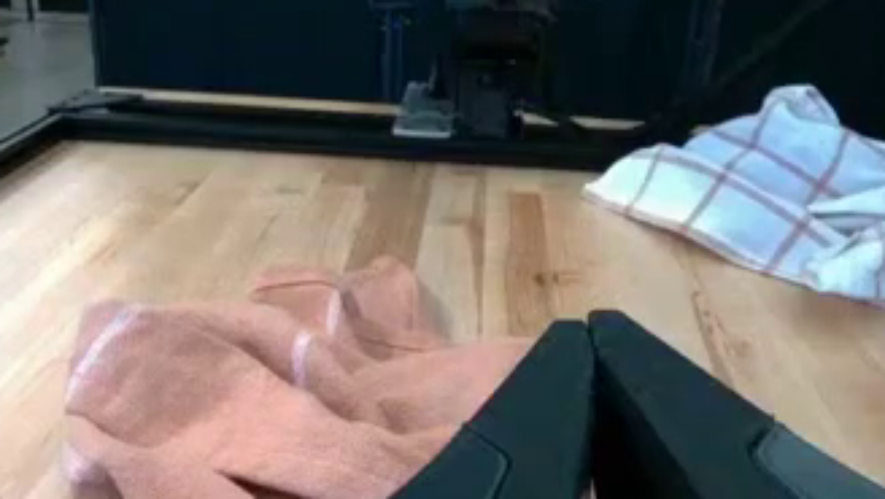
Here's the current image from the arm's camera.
(1) The towel at (295, 392): lateral and vertical shift needed to align the TCP? Report lengths in mm. No need to be exact. Don't use digits.
Solution: Left: one hundred eighteen millimetres, down: one hundred sixty-nine millimetres
